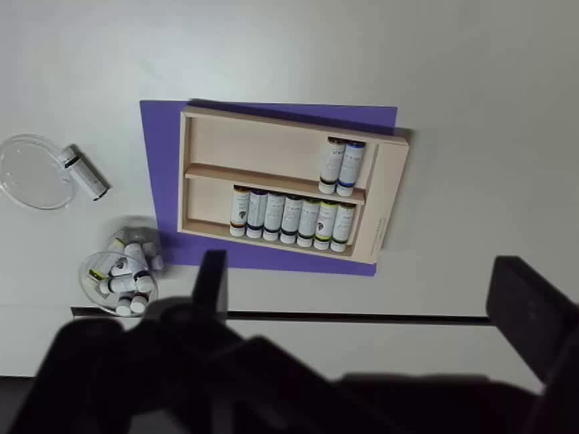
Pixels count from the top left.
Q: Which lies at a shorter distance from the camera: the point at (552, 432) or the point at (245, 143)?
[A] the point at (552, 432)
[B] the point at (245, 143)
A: A
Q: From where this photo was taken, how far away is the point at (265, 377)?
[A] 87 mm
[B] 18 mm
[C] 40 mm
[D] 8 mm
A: A
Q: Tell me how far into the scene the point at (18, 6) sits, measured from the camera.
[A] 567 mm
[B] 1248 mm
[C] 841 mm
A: A
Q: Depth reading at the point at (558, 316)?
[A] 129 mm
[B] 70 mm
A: A
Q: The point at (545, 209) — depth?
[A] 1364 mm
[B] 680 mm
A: B
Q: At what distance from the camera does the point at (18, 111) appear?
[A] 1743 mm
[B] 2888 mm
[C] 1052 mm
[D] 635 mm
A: D
